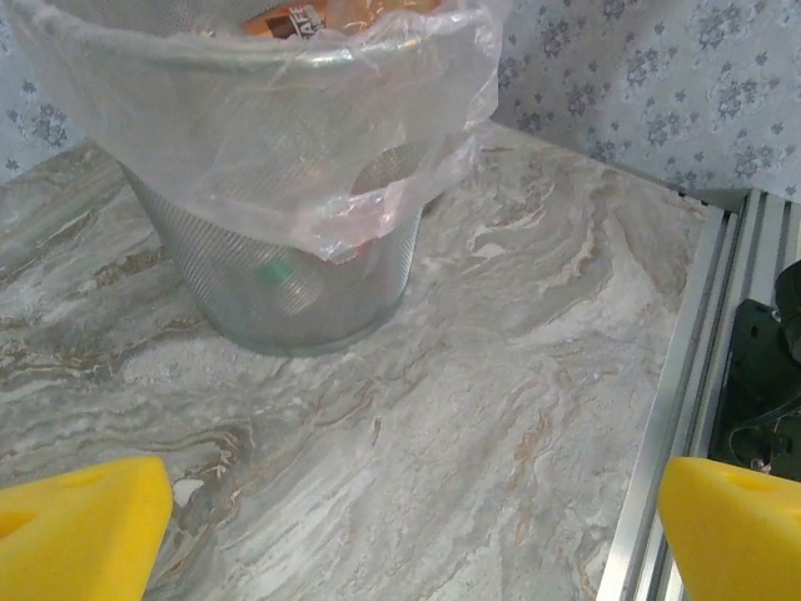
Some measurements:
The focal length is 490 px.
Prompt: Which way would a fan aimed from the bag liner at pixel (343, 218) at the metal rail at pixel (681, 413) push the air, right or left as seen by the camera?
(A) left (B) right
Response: B

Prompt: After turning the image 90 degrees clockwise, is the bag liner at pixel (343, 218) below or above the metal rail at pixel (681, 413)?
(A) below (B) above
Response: B

